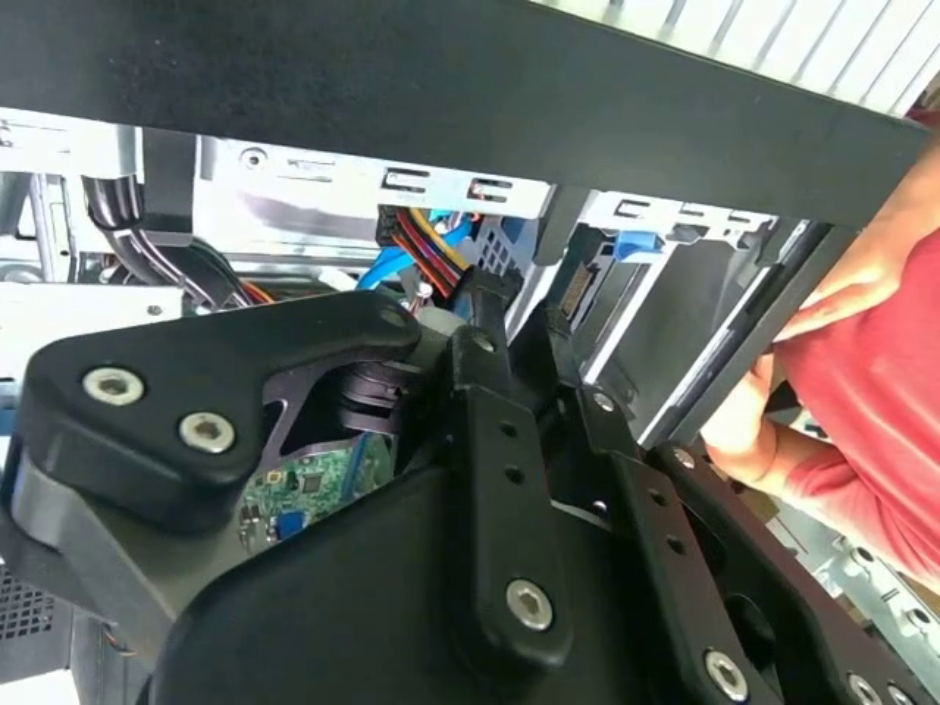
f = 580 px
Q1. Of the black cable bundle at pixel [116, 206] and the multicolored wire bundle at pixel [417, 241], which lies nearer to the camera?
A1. The black cable bundle.

